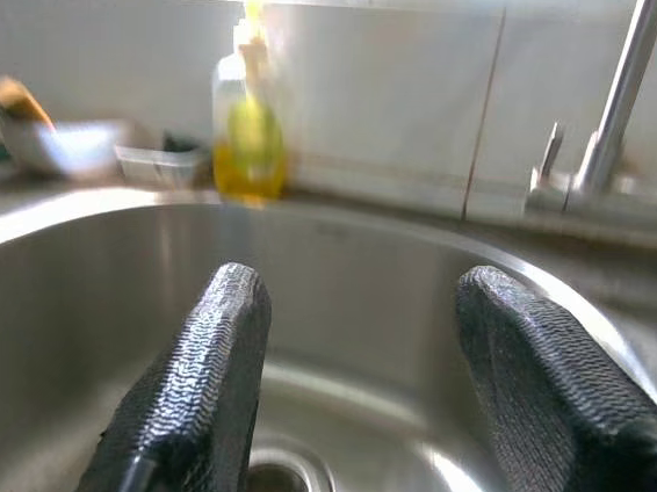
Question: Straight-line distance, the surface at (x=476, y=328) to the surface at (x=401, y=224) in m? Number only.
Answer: 0.340

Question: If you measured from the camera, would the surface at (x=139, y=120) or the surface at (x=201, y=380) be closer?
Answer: surface at (x=201, y=380)

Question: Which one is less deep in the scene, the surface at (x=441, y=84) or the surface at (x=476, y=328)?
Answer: surface at (x=476, y=328)

